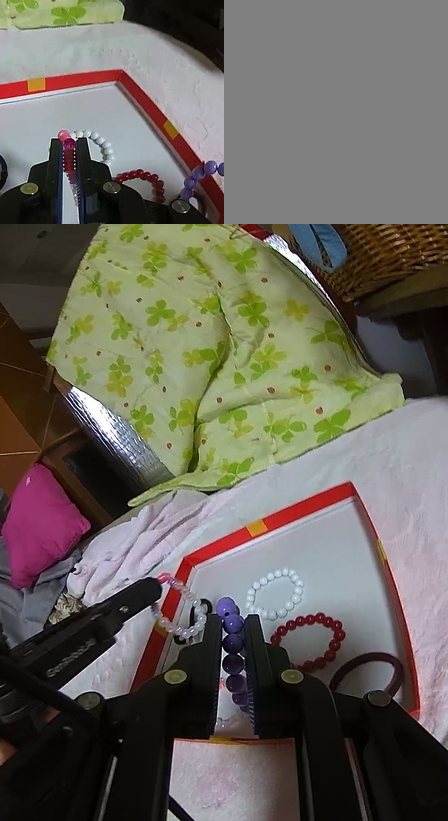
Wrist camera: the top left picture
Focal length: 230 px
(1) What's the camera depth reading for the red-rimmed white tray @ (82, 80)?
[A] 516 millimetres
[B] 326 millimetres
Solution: [B]
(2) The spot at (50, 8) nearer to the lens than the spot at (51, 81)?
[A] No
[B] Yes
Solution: [A]
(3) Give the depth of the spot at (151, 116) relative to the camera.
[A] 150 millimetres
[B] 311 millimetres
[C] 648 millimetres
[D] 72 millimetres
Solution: [B]
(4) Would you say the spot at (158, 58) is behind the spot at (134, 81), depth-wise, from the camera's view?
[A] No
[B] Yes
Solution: [B]
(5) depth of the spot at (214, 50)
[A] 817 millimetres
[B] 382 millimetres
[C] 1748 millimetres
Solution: [A]
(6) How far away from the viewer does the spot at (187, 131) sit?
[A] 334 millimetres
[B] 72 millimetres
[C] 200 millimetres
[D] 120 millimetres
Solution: [A]
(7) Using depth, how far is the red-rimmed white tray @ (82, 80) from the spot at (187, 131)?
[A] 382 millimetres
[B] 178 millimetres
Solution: [B]
